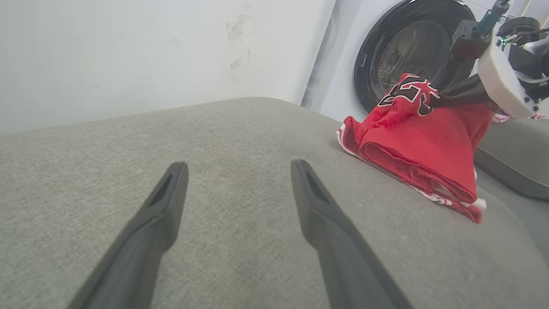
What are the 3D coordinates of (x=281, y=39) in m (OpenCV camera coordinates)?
(0.022, -0.372, 0.846)

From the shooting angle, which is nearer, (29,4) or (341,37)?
(29,4)

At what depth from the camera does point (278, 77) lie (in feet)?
3.060

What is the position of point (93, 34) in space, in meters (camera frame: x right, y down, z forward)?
(-0.299, -0.198, 0.400)

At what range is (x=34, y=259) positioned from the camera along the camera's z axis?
122 mm

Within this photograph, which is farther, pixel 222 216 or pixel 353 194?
pixel 353 194

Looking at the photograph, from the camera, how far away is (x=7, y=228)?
13.2 cm

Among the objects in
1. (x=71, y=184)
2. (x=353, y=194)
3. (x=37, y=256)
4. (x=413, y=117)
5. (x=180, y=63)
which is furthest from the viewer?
(x=180, y=63)

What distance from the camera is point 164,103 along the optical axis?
1.896 feet

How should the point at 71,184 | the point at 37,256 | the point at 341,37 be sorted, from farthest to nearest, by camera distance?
the point at 341,37
the point at 71,184
the point at 37,256

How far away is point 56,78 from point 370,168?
0.492 m

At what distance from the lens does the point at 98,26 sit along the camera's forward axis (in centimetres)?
40.1

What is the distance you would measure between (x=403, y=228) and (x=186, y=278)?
7.89 inches

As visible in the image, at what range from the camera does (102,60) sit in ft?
1.407

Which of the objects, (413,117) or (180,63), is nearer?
(413,117)

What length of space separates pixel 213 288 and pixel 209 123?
9.32 inches

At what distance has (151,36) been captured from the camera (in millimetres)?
483

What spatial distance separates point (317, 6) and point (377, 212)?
2.910ft

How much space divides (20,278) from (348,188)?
263 millimetres

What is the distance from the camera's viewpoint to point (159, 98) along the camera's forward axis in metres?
0.560

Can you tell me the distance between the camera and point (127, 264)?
0.200ft

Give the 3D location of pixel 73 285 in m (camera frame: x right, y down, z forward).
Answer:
(-0.097, 0.064, 0.117)

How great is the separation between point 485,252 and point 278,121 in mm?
288
